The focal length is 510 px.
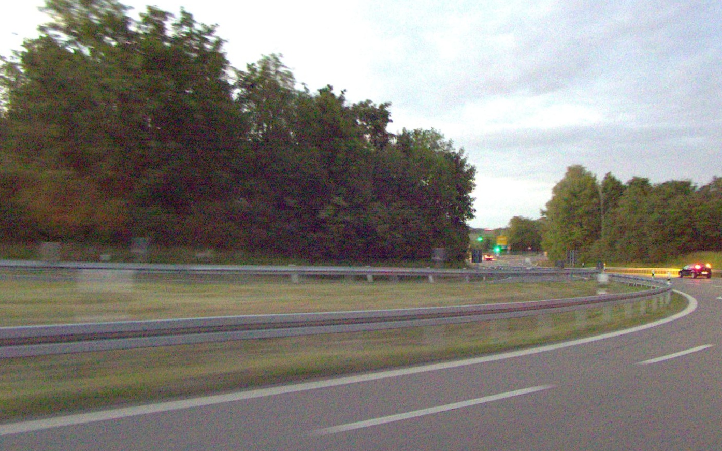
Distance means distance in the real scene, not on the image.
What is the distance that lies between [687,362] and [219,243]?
82.9 ft

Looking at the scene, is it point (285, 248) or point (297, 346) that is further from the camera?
point (285, 248)

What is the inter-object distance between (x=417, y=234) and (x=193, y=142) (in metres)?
17.1

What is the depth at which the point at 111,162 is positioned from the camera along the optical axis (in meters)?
27.3

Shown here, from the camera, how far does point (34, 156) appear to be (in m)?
31.3

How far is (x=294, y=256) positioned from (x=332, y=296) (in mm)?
17405

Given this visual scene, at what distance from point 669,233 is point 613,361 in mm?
71766

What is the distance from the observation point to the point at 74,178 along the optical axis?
1081 inches

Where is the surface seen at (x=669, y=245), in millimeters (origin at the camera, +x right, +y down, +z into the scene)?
(42774, 2621, 70584)

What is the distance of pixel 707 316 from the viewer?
53.6 ft

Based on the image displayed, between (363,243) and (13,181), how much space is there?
20.3 m

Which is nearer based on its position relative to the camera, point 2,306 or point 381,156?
point 2,306

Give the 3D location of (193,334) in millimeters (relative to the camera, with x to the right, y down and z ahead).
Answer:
(-2063, 1288, 6206)

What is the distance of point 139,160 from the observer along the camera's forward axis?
29.7 metres

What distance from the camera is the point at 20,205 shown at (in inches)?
1039

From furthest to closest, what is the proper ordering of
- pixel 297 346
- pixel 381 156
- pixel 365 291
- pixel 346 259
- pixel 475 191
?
pixel 475 191, pixel 381 156, pixel 346 259, pixel 365 291, pixel 297 346

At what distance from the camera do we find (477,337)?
1202 centimetres

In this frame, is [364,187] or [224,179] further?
[364,187]

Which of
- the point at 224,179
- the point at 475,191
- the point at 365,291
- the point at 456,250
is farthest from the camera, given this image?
the point at 475,191

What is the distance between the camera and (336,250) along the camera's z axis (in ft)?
108

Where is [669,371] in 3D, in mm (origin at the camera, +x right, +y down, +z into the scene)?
(4551, 2061, 7392)

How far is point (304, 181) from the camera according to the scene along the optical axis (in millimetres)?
31644

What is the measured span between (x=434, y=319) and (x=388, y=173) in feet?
109
